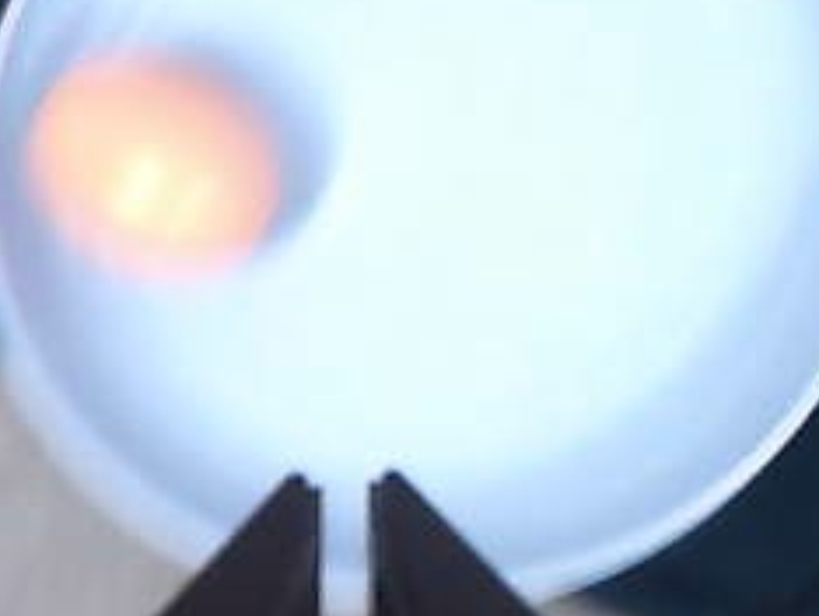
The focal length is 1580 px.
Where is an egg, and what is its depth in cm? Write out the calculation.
Location: (155, 169)
Endpoints: (29, 164), (278, 164)
Apparent size = 278 - 29 = 249 px
Real size ≈ 5.6 cm
Distance from the camera = focal length · real size / apparent size = 1580 · 5.6 / 249 = 35.5 cm
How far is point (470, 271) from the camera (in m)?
0.348
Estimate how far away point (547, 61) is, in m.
0.355
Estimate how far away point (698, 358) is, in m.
0.327
